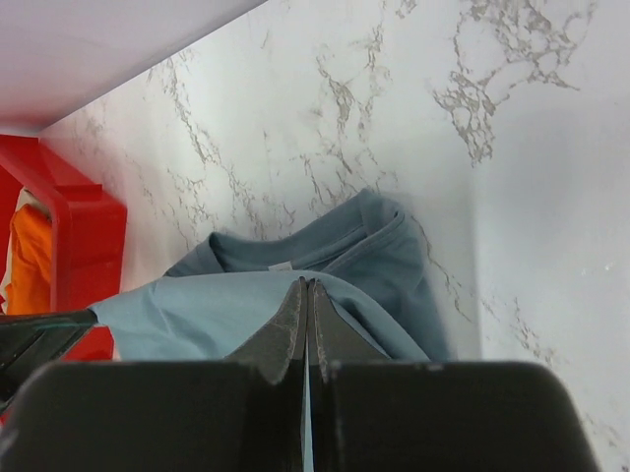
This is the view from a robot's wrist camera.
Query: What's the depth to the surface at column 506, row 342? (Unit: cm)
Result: 21.3
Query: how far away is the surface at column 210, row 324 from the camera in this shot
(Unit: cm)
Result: 25.1
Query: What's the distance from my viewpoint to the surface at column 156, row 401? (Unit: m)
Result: 0.032
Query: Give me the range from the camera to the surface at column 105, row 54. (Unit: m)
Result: 0.338
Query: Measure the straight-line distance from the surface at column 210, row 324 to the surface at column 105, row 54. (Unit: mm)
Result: 263
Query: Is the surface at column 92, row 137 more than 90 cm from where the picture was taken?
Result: no
